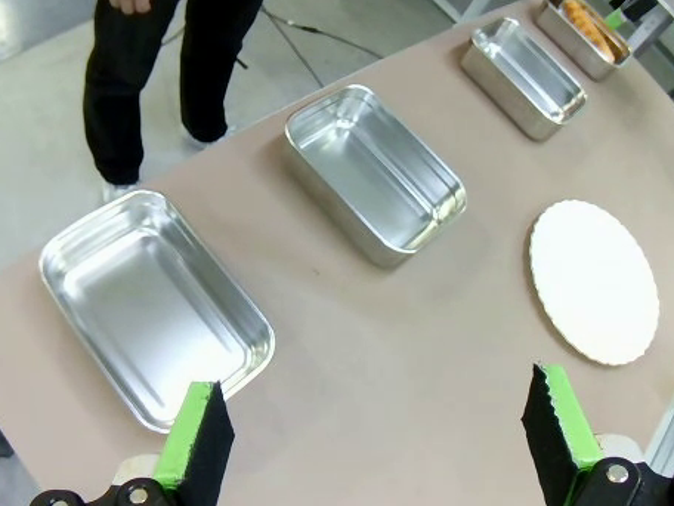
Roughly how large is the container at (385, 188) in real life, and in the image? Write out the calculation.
True size ≈ 18.9 cm
Edges: (307, 106), (432, 238)
Apparent size = √((432 − 307)² + (238 − 106)²) = 182 px
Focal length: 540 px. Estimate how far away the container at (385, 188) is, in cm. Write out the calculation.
Depth = focal length × true size ÷ apparent size = 540 × 18.9 ÷ 182 = 56.1 cm
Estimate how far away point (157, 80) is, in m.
1.598
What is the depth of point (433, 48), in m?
0.734
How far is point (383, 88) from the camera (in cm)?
66.1
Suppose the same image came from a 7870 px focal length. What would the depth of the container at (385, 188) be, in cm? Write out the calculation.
Depth = focal length × true size ÷ apparent size = 7870 × 18.9 ÷ 182 = 817.3 cm
